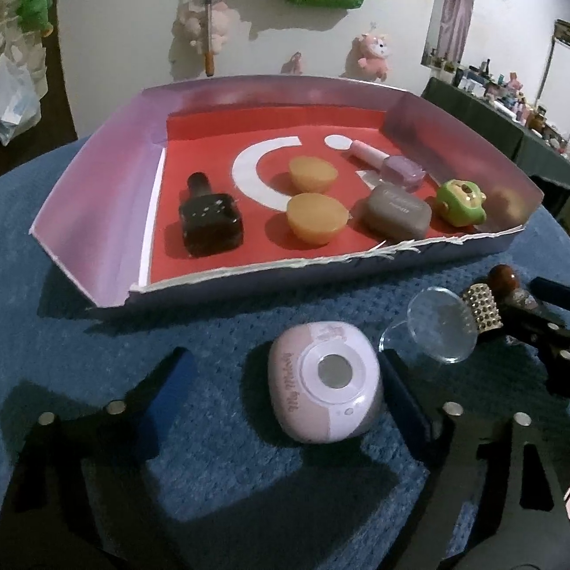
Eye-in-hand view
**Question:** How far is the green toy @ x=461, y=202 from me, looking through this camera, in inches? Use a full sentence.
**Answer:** The distance between the lens and the green toy @ x=461, y=202 is 6.7 in.

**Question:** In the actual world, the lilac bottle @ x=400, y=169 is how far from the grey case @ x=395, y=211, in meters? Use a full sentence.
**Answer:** The estimated distance from the grey case @ x=395, y=211 to the lilac bottle @ x=400, y=169 is 0.066 m.

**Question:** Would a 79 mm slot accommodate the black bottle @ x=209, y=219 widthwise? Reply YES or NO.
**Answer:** YES

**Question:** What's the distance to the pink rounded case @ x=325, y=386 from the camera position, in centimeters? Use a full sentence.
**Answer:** The distance from the camera to the pink rounded case @ x=325, y=386 is 9.2 cm.

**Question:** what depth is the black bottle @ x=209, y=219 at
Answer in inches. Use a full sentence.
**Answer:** The black bottle @ x=209, y=219 appears at a camera distance of 5.5 in.

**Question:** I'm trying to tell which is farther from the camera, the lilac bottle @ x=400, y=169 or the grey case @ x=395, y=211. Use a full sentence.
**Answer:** Of the lilac bottle @ x=400, y=169 and the grey case @ x=395, y=211, the one farther from the camera is the lilac bottle.

